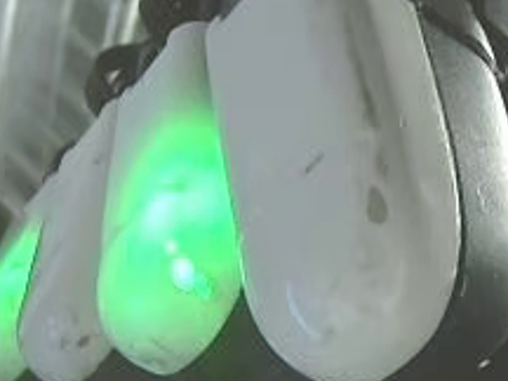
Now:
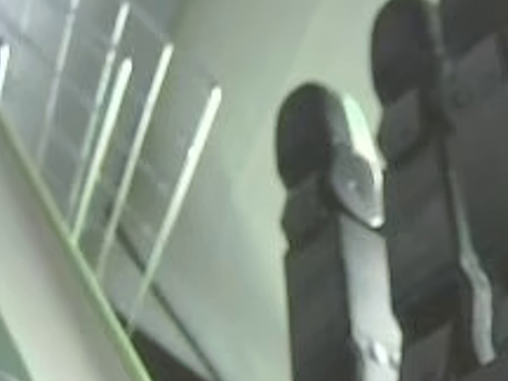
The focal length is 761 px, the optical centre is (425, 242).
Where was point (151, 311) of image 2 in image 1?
hidden
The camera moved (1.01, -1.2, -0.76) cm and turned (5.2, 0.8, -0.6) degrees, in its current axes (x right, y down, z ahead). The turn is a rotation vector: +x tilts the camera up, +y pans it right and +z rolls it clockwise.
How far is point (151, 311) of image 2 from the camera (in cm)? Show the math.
Match in image 1: hidden, so can't triangulate
Depth ≈ 65.2 cm
